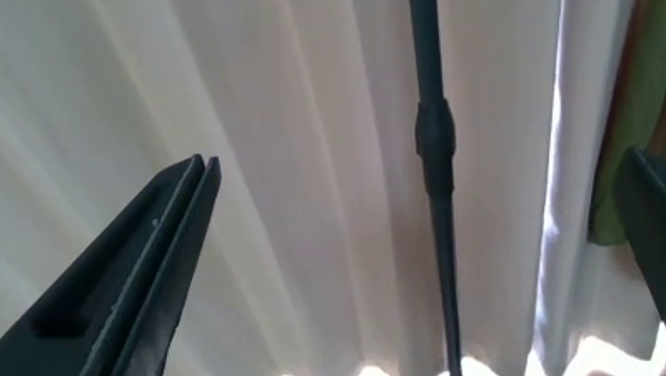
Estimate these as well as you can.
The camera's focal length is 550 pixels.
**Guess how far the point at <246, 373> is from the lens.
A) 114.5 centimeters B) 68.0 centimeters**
A)

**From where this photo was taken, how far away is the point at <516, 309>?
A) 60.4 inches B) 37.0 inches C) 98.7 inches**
B)

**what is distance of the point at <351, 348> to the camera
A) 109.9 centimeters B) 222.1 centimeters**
A)

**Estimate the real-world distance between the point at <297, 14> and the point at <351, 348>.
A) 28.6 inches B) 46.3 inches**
A)

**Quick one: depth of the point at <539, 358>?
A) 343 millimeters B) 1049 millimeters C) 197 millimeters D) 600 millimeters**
B)

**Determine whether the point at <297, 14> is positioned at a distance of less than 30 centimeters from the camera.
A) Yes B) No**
B)

